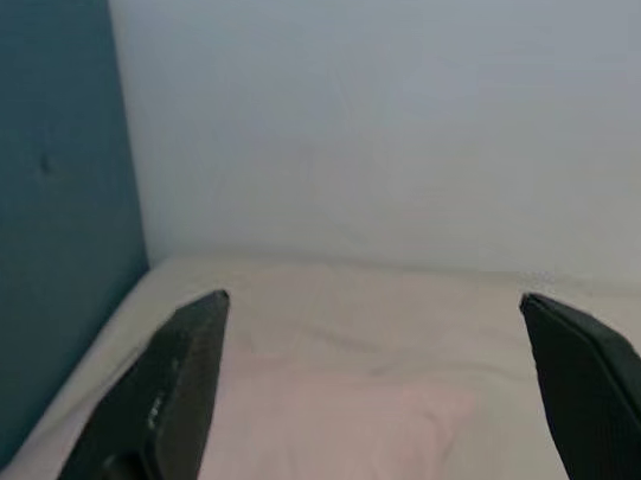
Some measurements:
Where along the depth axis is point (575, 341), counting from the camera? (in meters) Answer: 0.085 m
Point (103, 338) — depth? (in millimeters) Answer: 727 mm
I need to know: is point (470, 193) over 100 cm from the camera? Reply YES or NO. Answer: NO
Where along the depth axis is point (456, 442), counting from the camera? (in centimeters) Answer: 57.9 cm
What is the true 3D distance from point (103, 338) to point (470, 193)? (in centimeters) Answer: 64.2 cm
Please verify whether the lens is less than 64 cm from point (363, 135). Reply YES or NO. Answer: NO
